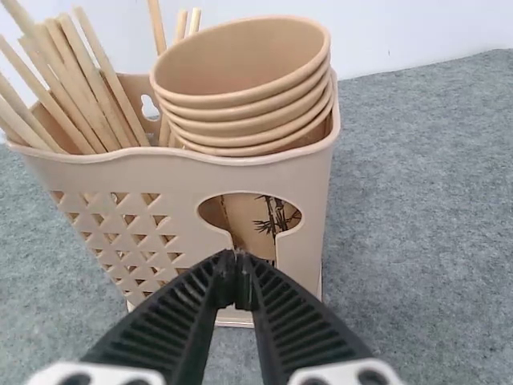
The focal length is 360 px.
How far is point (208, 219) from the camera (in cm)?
18.3
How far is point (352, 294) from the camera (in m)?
0.25
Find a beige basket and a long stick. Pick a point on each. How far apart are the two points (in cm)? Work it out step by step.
Beige basket: at (141, 241), depth ≈ 19.5 cm
Long stick: at (91, 146), depth ≈ 18.6 cm
Offset in the image plane ≈ 5.4 cm
Depth offset = 19.5 - 18.6 = 0.9 cm
Straight-line distance = √(offset in the image plane² + depth offset²) = √(5.4² + 0.9²) = 5.5 cm
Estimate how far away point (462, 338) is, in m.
0.22
